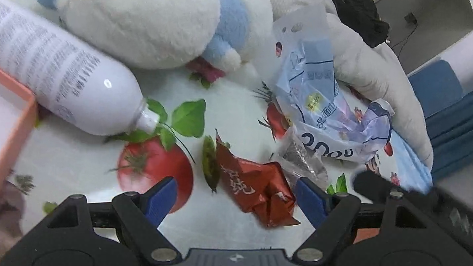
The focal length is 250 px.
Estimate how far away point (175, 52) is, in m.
0.171
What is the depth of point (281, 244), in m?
0.237
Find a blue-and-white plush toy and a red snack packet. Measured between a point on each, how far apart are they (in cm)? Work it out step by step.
Blue-and-white plush toy: pixel (143, 3), depth ≈ 13.9 cm
Red snack packet: pixel (261, 190), depth ≈ 21.8 cm
Offset across the image ≈ 16.0 cm
Depth offset = 21.8 - 13.9 = 7.9 cm
Total distance = √(offset across the image² + depth offset²) = √(16.0² + 7.9²) = 17.8 cm
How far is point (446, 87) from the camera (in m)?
1.222
